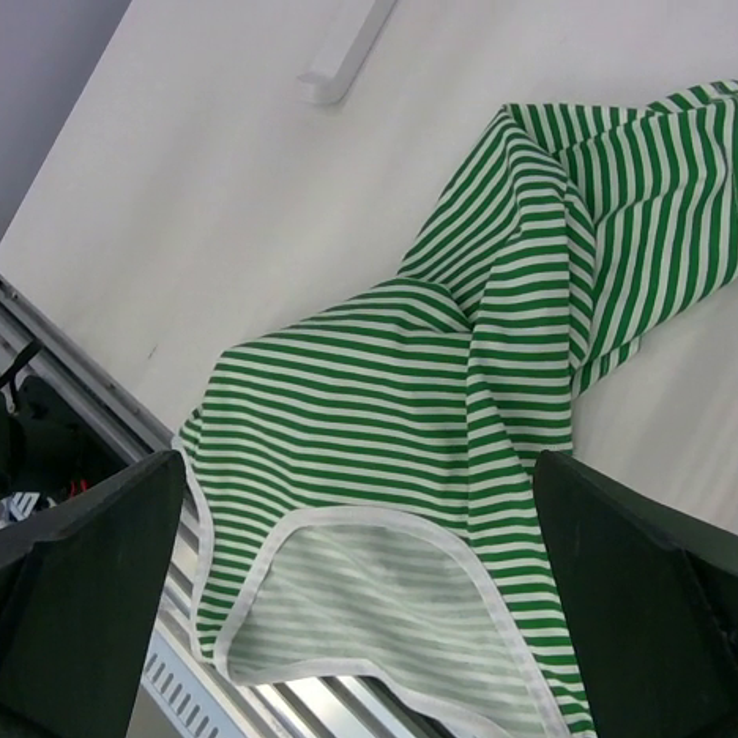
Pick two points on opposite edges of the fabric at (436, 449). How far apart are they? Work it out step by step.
True span: about 38.2 cm
Edge pixels: (360, 674), (554, 105)
Span in pixels = sqrt((554 - 360)^2 + (674 - 105)^2) = 601 px
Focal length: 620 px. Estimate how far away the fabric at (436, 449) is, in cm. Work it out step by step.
Distance from the camera = focal length * true span / span in pixels = 620 * 38.2 / 601 = 39.4 cm
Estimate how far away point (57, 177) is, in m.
0.645
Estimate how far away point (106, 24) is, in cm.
67.6
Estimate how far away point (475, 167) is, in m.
0.390
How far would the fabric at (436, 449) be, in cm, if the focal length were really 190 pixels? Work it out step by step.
Distance from the camera = focal length * true span / span in pixels = 190 * 38.2 / 601 = 12.1 cm
